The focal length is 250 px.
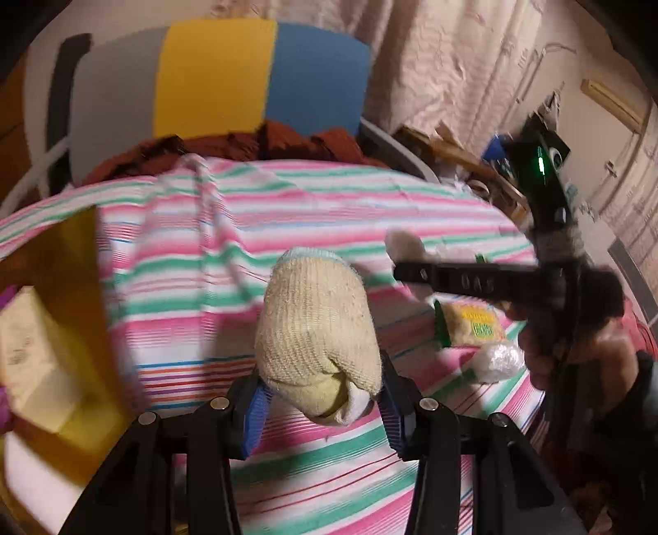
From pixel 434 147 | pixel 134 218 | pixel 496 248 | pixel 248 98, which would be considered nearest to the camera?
pixel 134 218

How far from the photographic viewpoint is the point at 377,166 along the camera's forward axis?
44.9 centimetres

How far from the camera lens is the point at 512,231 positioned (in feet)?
1.725

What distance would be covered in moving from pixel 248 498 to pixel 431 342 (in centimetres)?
20.6

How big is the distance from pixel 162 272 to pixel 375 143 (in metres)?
0.844

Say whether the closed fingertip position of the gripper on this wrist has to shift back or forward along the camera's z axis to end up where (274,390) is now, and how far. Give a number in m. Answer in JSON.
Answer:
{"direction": "back", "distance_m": 0.041}

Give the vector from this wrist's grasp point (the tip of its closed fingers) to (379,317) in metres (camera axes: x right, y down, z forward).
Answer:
(0.053, -0.006, 0.101)

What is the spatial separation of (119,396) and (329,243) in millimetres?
252

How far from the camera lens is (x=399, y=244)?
0.677ft

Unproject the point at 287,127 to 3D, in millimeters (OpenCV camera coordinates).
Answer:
(-102, -455, 611)

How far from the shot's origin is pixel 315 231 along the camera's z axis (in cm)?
28.6

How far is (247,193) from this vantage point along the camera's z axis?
0.989ft

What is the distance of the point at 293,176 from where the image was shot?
0.352m

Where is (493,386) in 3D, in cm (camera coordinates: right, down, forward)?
(17.8, 10.3, 20.6)

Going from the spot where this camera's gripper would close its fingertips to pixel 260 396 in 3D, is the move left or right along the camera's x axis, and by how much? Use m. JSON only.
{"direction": "left", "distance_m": 0.024}

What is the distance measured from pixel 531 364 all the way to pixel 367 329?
0.127m

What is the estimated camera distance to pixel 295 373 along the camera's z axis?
0.085m

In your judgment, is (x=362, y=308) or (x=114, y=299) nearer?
(x=362, y=308)

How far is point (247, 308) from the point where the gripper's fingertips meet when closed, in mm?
90

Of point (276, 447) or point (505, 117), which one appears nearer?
point (276, 447)

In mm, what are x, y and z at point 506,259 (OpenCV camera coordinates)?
(361, -56, 404)

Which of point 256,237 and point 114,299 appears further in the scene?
point 256,237

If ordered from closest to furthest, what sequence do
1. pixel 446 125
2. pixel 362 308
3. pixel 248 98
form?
pixel 362 308 < pixel 248 98 < pixel 446 125

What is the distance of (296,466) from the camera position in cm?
13.0

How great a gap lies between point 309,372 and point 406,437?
0.040 metres

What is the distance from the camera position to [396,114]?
31.07 inches

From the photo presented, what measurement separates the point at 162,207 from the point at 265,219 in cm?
13.2
